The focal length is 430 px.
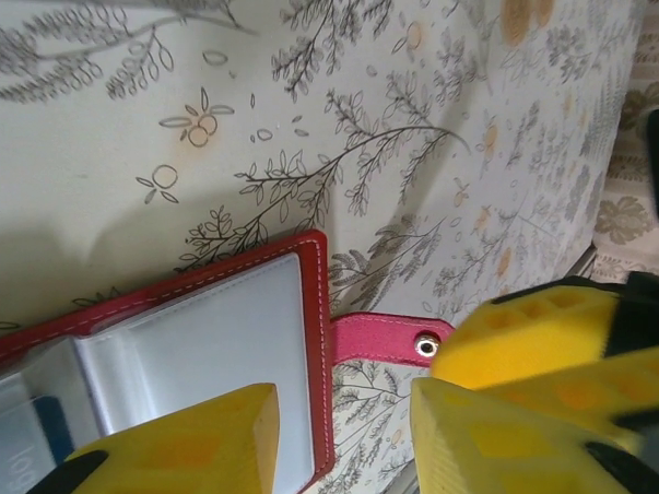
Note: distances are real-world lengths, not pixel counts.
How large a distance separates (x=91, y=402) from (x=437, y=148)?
0.525ft

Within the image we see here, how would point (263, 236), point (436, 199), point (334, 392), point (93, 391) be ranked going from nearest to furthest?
point (93, 391) → point (263, 236) → point (334, 392) → point (436, 199)

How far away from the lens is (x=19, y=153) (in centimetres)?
7.8

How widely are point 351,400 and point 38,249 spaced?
5.65 inches

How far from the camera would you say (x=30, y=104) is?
78 millimetres

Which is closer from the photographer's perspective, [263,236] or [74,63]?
[74,63]

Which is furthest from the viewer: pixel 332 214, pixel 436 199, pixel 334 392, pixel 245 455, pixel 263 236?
pixel 436 199

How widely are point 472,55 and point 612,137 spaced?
1.279 ft

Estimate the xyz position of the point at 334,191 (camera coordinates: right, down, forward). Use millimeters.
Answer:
(2, -19, 146)

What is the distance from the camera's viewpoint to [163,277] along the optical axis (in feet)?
0.349

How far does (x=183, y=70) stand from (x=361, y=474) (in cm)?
20.6

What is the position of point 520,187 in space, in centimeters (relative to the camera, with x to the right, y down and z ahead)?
(13.0, -4.1, 28.7)

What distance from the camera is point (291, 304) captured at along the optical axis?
0.433 ft

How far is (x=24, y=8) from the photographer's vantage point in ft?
0.241

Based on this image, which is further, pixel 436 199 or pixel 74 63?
pixel 436 199

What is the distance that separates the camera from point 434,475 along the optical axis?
7.3 cm

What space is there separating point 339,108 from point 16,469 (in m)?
0.120

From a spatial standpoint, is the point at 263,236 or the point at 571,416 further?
the point at 263,236

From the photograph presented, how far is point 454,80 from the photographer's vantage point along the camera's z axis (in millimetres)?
186

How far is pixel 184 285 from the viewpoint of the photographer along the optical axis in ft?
0.346

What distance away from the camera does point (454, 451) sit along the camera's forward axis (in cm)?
6.2

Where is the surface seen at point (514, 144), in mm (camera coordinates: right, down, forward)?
(113, -63, 258)

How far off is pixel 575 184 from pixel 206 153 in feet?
1.315
